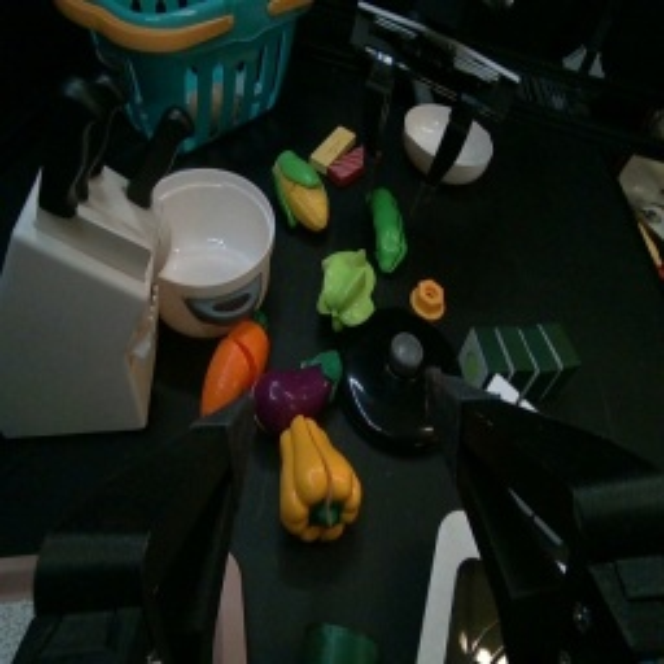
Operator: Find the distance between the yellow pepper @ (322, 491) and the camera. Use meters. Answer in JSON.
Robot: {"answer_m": 0.240}
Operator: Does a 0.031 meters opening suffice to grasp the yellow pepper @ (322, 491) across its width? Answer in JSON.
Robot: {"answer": false}
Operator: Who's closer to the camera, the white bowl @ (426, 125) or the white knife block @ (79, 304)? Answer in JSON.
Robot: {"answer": "white knife block"}
